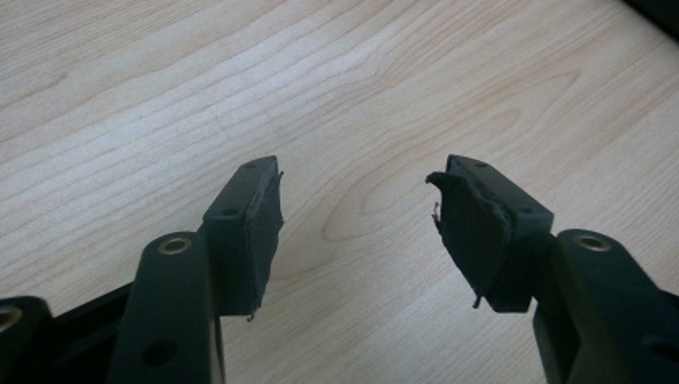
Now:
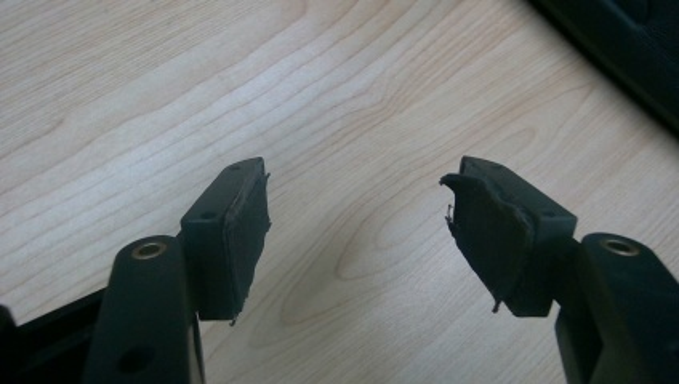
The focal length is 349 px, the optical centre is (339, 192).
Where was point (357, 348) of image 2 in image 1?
[340, 305]
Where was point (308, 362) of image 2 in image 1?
[292, 315]
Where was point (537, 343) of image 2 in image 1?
hidden
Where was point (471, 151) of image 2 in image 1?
[458, 127]
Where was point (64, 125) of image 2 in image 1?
[67, 80]
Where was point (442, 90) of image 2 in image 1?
[434, 68]
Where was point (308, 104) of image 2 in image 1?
[304, 74]
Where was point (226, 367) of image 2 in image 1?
hidden
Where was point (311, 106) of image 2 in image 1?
[307, 76]
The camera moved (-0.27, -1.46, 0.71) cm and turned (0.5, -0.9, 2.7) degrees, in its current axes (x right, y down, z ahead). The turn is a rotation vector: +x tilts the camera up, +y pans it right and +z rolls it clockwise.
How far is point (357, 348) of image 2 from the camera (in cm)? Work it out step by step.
Same point in image 1: (340, 305)
Lens distortion: small
Without the rotation = (340, 305) rotated by (-0.5, 0.9, -2.7) degrees = (351, 308)
Disparity in y = 308 - 348 = -40 px
Pixels from centre = 308 - 192 = 116 px
Depth = (focal length · move down - pixels from centre · move ahead) / disparity = (349 · (-1.46) - 116 · 0.71) / (-40) = (-509.54 - 82.36) / (-40) = -591.9 / (-40) = 14.8 cm
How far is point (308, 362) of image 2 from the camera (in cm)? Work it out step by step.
Same point in image 1: (292, 315)
Lens distortion: small
Without the rotation = (292, 315) rotated by (-0.5, 0.9, -2.7) degrees = (303, 320)
Disparity in y = 320 - 362 = -42 px
Pixels from centre = 320 - 192 = 128 px
Depth = (focal length · move down - pixels from centre · move ahead) / disparity = (349 · (-1.46) - 128 · 0.71) / (-42) = (-509.54 - 90.88) / (-42) = -600.42 / (-42) = 14.3 cm
